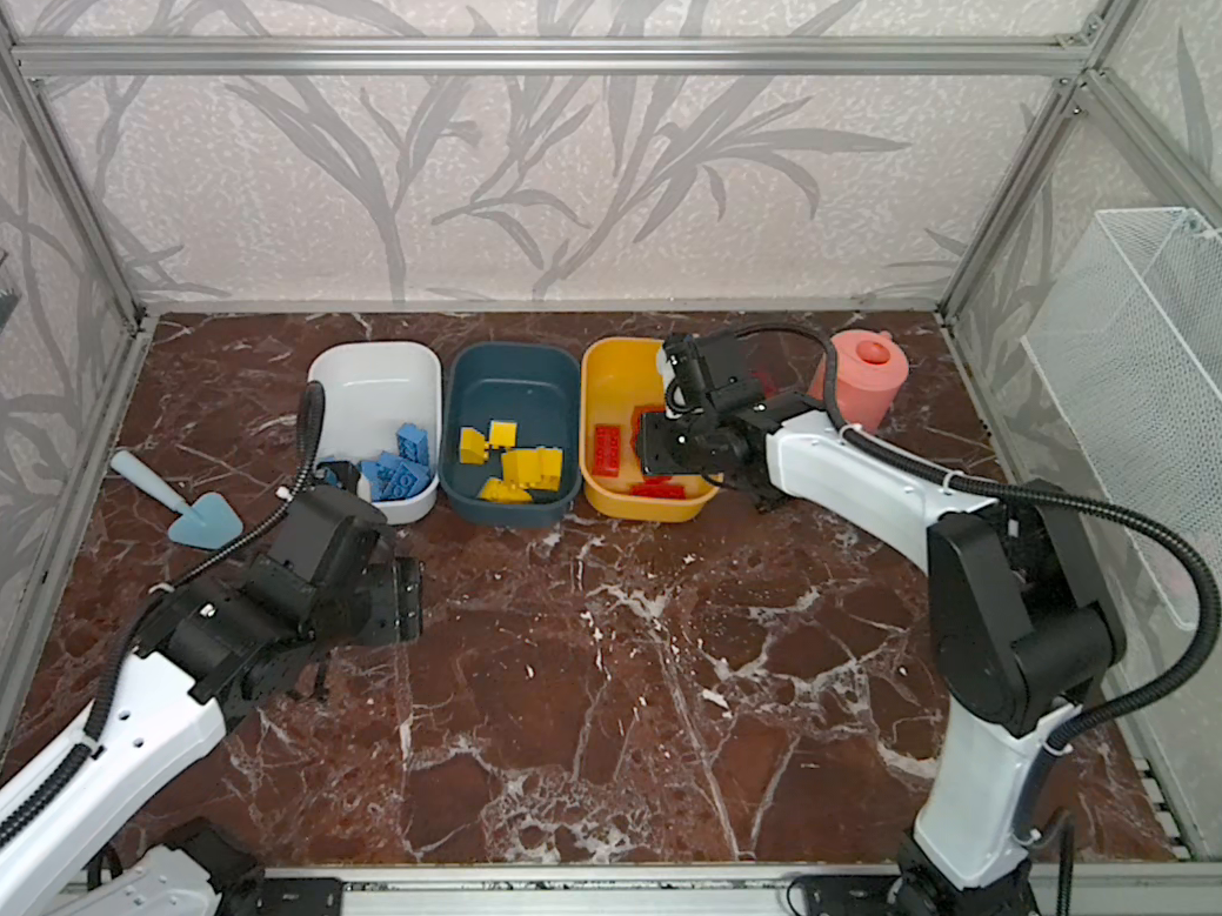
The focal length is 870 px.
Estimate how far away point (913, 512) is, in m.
0.558
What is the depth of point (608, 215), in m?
1.162
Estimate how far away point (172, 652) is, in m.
0.512
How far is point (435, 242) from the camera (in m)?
1.188
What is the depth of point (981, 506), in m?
0.539
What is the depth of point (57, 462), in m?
1.091
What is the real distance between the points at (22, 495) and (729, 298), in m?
0.978
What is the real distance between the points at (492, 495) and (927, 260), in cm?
71.0
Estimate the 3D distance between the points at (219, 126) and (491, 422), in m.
0.488
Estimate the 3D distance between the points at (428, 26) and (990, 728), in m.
0.835
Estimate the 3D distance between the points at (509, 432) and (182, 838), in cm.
55.7
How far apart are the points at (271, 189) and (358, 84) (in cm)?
20.0
